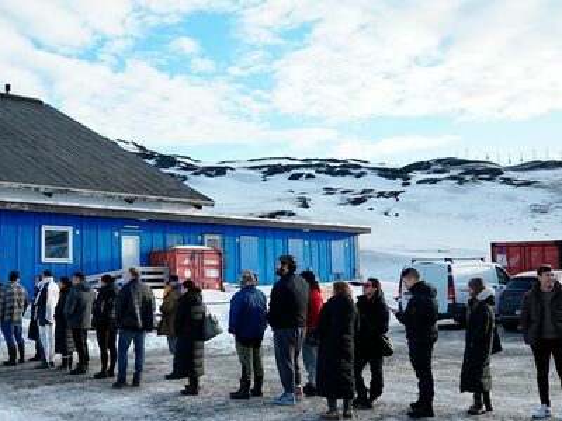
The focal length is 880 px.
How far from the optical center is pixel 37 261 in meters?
22.4

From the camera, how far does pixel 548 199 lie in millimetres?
76638

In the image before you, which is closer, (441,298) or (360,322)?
(360,322)

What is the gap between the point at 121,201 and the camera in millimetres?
26864

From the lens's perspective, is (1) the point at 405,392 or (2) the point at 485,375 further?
(1) the point at 405,392

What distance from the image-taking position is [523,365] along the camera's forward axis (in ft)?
45.6

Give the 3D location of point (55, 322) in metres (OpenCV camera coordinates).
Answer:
(-3.57, 1.77, 13.82)

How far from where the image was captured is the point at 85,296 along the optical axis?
12808 millimetres

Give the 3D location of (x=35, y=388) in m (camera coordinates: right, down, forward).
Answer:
(-3.22, 2.33, 11.45)

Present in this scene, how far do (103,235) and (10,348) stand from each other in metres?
10.0

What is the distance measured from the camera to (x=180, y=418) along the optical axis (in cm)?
921

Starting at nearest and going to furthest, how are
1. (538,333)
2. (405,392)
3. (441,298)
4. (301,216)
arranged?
(538,333) → (405,392) → (441,298) → (301,216)

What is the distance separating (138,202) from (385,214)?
1795 inches

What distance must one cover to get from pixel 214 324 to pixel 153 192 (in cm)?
1708

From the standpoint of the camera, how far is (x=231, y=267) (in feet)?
89.8

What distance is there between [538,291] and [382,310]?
5.41ft

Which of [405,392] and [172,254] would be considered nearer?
[405,392]

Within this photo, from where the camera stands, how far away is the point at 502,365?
13.9 meters

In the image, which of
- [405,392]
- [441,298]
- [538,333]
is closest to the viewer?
[538,333]

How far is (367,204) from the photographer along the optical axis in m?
75.8

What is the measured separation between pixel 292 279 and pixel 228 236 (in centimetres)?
1723

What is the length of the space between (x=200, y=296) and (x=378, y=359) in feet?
8.36

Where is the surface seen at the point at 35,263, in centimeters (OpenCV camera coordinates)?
(-629, 135, 2240)
